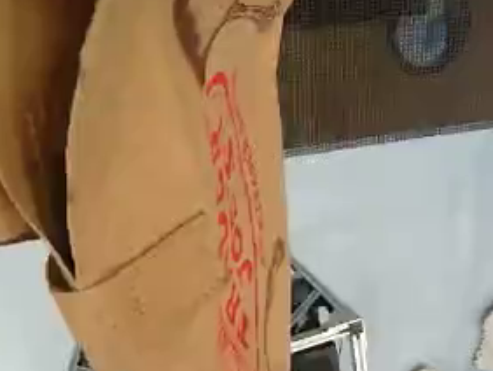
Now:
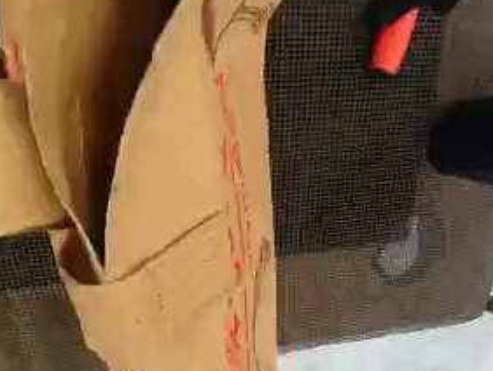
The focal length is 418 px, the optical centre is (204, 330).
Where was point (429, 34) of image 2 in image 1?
out of view
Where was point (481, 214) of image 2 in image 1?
out of view
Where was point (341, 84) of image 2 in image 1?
out of view
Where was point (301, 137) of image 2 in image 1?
out of view
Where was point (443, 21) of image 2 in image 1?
out of view
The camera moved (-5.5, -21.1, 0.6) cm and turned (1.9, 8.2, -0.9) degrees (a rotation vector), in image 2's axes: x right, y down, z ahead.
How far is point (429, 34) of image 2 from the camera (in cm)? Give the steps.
In image 1: out of view, so can't triangulate
Depth ~ 37.6 cm
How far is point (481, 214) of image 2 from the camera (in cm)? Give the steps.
In image 1: out of view, so can't triangulate
Depth ~ 47.4 cm
